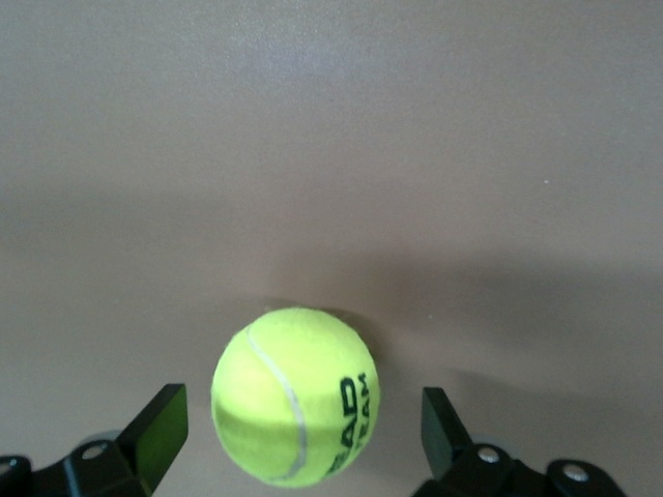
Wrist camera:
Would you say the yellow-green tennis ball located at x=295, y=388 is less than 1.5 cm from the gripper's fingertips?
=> no
